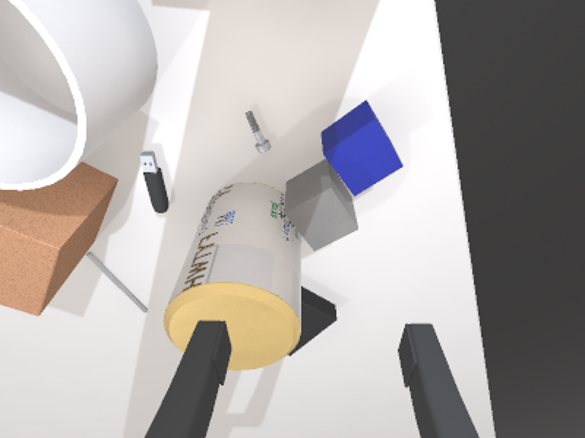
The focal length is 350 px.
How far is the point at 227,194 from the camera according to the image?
9.63 inches

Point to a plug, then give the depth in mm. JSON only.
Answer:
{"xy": [154, 181], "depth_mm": 249}

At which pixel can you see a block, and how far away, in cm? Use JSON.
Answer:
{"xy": [319, 206], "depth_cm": 21.9}

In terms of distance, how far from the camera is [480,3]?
747 millimetres

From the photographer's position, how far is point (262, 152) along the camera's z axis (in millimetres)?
237

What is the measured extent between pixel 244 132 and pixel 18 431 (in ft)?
1.81

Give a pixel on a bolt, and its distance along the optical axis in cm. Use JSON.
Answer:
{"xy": [261, 142], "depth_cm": 23.5}

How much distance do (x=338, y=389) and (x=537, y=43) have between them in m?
0.85

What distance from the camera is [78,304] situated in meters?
0.34

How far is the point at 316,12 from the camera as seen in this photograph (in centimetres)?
20.2

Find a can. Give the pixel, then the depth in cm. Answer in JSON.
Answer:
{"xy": [242, 276], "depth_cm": 17.4}

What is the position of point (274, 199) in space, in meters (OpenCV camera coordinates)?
(-0.011, -0.012, 0.244)

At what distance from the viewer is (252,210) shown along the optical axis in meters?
0.22

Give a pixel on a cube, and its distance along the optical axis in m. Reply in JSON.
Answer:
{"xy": [360, 149], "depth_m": 0.206}

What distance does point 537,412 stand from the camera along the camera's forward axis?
1.72m

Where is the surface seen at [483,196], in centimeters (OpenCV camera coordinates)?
(55.9, -6.3, 99.1)

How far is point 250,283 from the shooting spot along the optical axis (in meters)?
0.17
